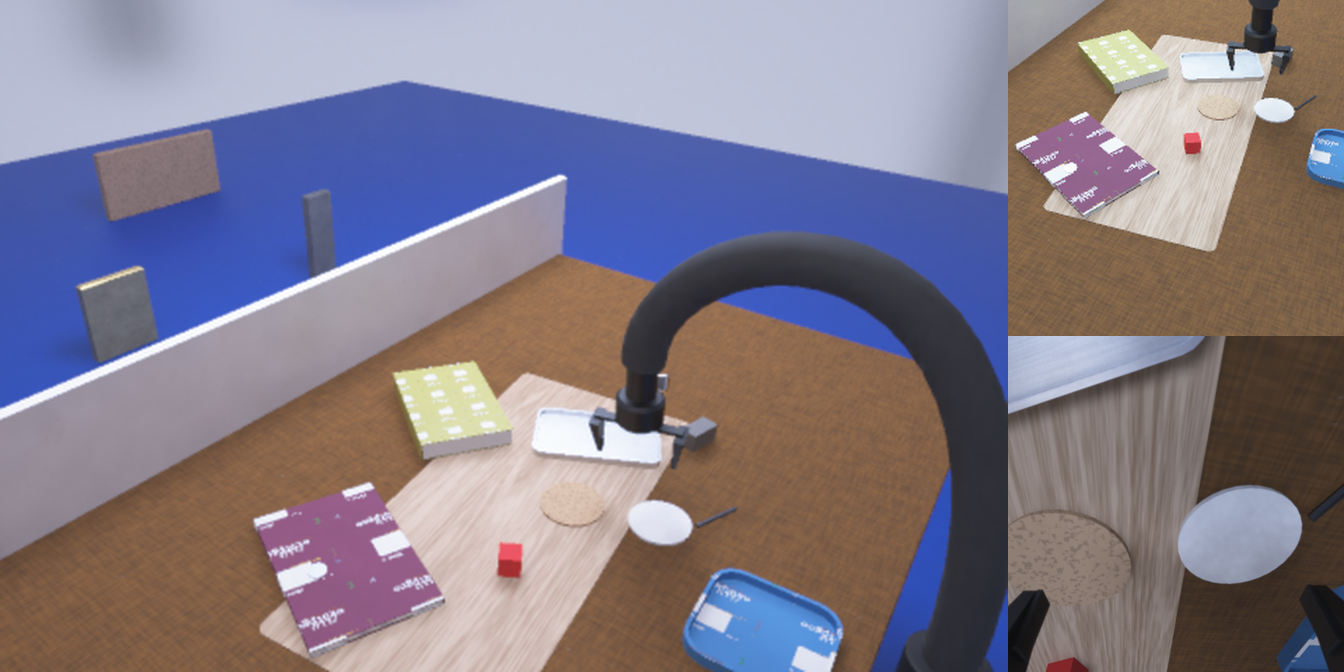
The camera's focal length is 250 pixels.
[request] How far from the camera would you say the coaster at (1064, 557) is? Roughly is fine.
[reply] roughly 17 cm
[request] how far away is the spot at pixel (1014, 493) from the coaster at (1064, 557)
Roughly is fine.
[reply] roughly 5 cm
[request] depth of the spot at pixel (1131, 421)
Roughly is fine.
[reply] roughly 13 cm
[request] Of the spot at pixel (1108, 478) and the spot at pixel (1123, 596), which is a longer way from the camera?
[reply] the spot at pixel (1123, 596)
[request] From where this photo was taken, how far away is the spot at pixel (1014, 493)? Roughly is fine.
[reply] roughly 14 cm
